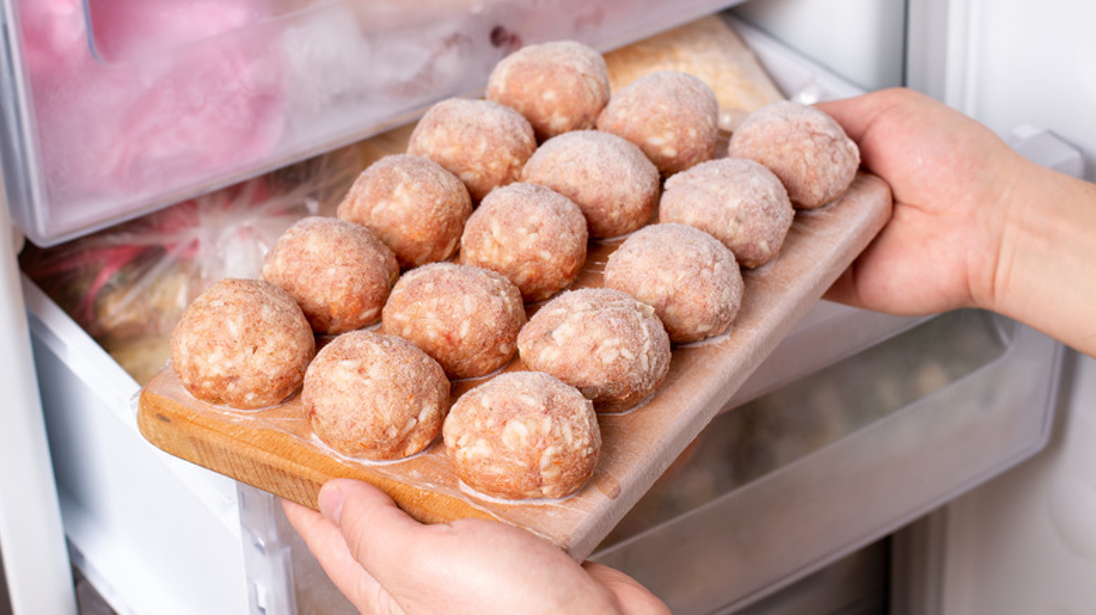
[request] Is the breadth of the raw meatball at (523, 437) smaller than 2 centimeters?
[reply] no
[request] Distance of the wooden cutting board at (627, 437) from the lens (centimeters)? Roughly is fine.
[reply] 52 centimeters
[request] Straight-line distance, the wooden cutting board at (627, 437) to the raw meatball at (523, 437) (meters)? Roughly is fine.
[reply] 0.05 meters
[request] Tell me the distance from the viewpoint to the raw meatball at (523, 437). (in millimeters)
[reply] 485 millimeters
